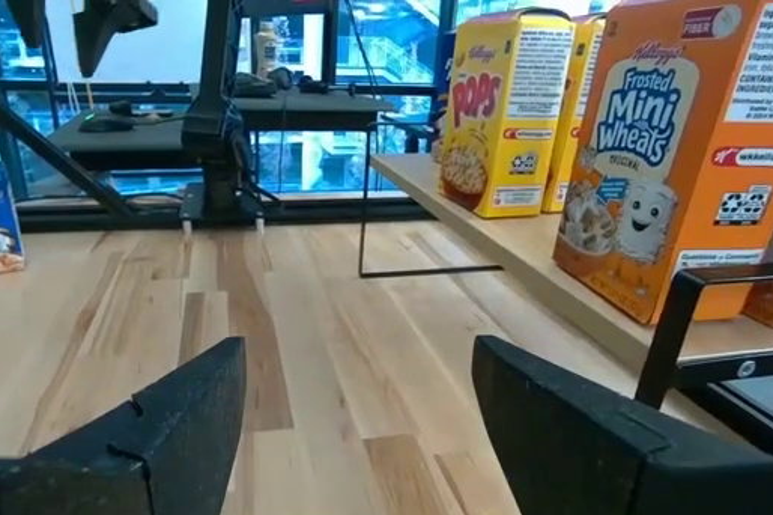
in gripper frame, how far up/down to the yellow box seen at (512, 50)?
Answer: The up/down move of the end effector in its own frame that lines it up with the yellow box seen at (512, 50) is 7.7 centimetres up.
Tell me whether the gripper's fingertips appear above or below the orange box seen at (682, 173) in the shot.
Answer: In the shot, the gripper's fingertips are below the orange box seen at (682, 173).
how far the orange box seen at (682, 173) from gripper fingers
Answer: The orange box seen at (682, 173) is 15.1 centimetres away.
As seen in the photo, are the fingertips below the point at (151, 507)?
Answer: No.
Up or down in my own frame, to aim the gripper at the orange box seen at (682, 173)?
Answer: For pointing at the orange box seen at (682, 173), the required vertical shift in the gripper's own frame is up.
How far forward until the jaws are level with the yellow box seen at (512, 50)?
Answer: Around 21.7 centimetres forward.
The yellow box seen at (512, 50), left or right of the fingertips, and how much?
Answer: 10.3 centimetres right or so.
